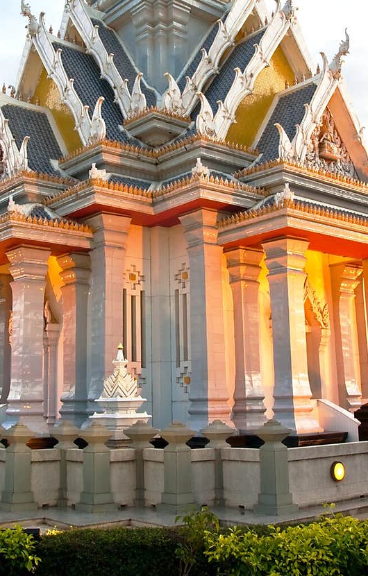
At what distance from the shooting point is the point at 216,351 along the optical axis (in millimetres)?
17124

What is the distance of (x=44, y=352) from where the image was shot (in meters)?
19.1

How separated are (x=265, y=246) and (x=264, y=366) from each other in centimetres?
298

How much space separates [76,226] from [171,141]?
11.8 feet

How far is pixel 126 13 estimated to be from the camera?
21704 millimetres

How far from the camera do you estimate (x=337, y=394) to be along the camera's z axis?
1961 centimetres

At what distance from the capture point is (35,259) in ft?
56.3

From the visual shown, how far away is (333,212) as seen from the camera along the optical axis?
17110mm

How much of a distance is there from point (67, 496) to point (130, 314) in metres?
6.33

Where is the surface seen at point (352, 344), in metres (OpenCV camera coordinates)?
(4.34, 1.45, 20.12)

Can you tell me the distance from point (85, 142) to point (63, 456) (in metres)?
8.93

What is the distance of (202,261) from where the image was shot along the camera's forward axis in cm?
1730

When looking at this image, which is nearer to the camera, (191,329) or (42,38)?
(191,329)

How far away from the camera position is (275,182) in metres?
17.8

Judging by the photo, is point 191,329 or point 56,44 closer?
point 191,329

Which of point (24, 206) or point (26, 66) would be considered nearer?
point (24, 206)

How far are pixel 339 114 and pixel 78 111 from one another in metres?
6.84

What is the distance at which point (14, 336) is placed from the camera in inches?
666

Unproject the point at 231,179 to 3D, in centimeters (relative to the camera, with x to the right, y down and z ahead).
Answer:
(113, -258, 1816)

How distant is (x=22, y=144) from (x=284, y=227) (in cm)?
723

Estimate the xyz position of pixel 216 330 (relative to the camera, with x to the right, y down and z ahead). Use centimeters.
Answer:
(72, 94, 1724)
